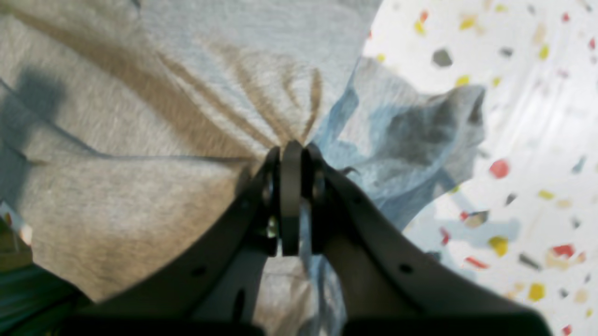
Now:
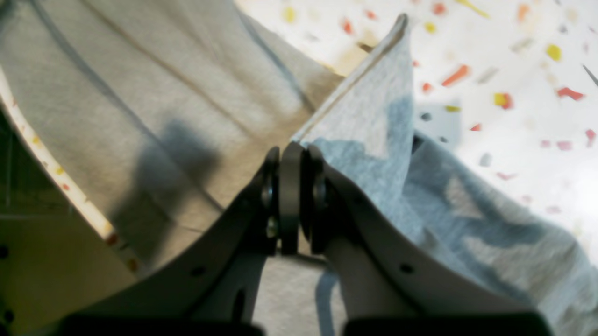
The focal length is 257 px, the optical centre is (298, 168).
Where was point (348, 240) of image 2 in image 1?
on the gripper
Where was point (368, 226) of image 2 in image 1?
on the gripper
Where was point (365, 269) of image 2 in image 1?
on the gripper
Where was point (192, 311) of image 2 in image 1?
on the gripper
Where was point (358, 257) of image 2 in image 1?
on the gripper
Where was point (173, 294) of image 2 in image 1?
on the gripper
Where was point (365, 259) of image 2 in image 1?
on the gripper
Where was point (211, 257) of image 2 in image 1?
on the gripper
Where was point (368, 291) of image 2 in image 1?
on the gripper
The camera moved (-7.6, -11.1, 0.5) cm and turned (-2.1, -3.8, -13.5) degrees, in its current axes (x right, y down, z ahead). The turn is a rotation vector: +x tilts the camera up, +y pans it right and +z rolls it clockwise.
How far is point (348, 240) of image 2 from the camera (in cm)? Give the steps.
Match in image 1: it moves with the camera, so can't triangulate
Depth by eye ≈ 7.4 cm
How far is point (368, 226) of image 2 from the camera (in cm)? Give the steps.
Match in image 1: it moves with the camera, so can't triangulate
Depth by eye ≈ 7.0 cm
